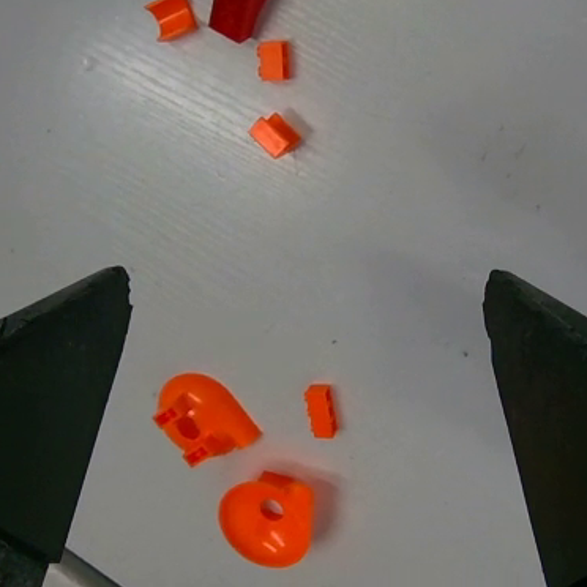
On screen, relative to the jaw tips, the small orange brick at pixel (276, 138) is higher.
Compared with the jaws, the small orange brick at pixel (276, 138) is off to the left.
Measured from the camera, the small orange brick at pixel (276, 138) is 25.0 centimetres away.
